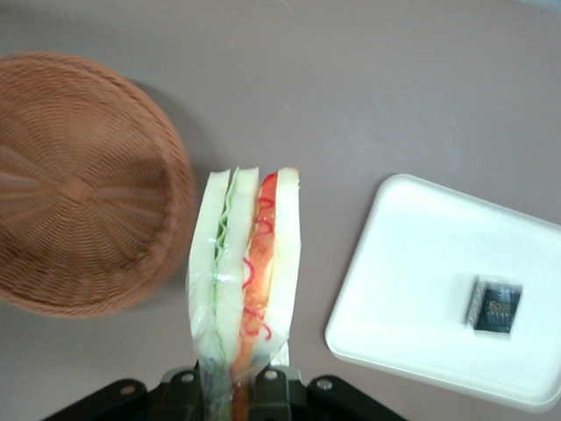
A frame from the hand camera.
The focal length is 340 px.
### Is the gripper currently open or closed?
Partly closed, around an item

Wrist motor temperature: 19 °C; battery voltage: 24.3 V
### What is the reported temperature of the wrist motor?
19 °C

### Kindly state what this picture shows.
The picture shows a robotic gripper at a wrapped, sandwich-like item, between a brown woven basket and a white tray with a small dark object on it.

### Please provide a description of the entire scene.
A black gripper at the bottom of the view is positioned around a wrapped item resembling a sandwich, with pale, green and orange-red layers. A round brown woven basket lies to the left, and a white tray holding a small dark item lies to the right. Everything is set against a plain grey surface.

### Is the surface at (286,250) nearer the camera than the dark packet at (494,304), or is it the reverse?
The closer one is the surface at (286,250).

